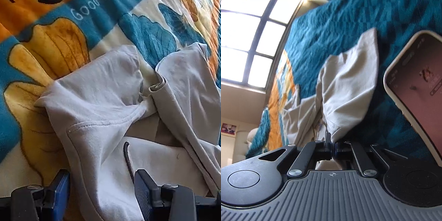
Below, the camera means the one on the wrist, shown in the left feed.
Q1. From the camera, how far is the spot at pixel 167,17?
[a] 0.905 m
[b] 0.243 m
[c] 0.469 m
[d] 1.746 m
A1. c

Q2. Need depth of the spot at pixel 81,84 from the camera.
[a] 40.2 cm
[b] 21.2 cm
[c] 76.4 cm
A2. b

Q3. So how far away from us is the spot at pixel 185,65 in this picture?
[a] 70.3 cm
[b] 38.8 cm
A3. b

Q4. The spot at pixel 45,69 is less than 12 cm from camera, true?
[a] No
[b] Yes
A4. a

